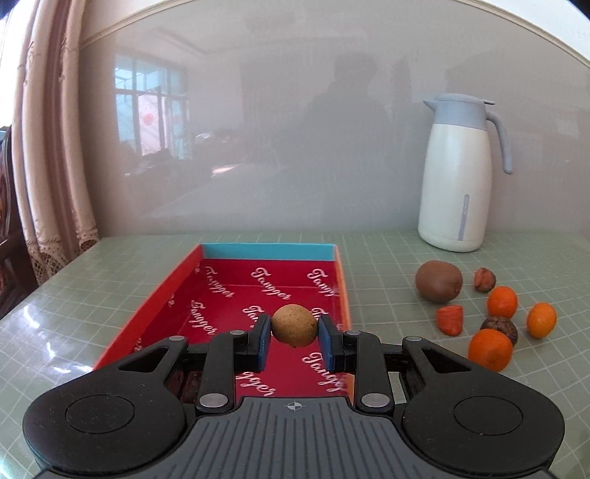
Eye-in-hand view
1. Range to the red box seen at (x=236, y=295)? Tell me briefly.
The depth is 31.5 cm.
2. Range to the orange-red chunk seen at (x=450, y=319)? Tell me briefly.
The depth is 23.6 cm.
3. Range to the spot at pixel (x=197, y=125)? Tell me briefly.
The depth is 47.0 cm.
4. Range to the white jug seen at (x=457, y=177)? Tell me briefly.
The depth is 36.0 cm.
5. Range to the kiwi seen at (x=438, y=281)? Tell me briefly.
The depth is 26.9 cm.
